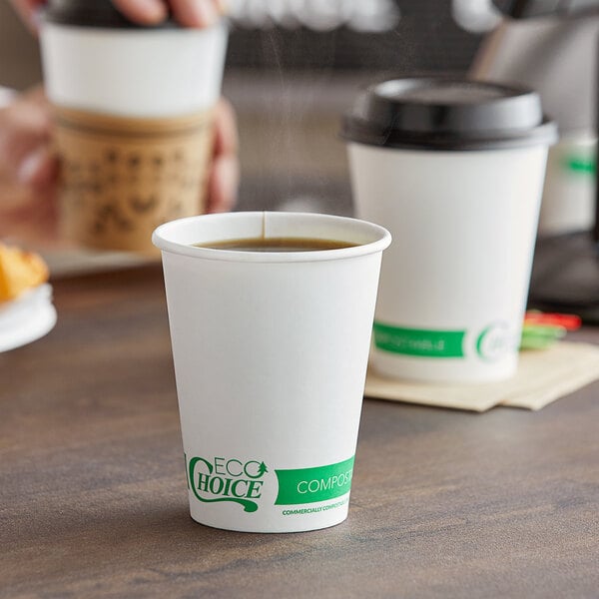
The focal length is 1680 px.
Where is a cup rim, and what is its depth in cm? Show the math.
Position in the image: (345, 223)
Endpoints: (152, 237), (389, 237)
Size in the image = 389 − 152 = 237 px
Actual size ≈ 8.4 cm
Depth = focal length × actual size ÷ size in the image = 1680 × 8.4 ÷ 237 = 59.5 cm
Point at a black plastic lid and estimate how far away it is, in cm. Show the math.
Position in the image: (447, 115)
Endpoints: (345, 115), (555, 125)
Size in the image = √((555 − 345)² + (125 − 115)²) = 210 px
Actual size ≈ 9.4 cm
Depth = focal length × actual size ÷ size in the image = 1680 × 9.4 ÷ 210 = 75.2 cm
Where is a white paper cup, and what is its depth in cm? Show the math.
Position in the image: (270, 365)
Endpoints: (270, 213), (270, 530)
Size in the image = 530 − 213 = 317 px
Actual size ≈ 11.1 cm
Depth = focal length × actual size ÷ size in the image = 1680 × 11.1 ÷ 317 = 58.8 cm
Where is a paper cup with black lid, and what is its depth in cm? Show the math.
Position in the image: (450, 221)
Endpoints: (447, 80), (453, 379)
Size in the image = √((453 − 447)² + (379 − 80)²) = 299 px
Actual size ≈ 13.6 cm
Depth = focal length × actual size ÷ size in the image = 1680 × 13.6 ÷ 299 = 76.4 cm
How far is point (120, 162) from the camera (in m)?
0.896
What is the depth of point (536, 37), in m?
0.982
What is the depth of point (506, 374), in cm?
78.5
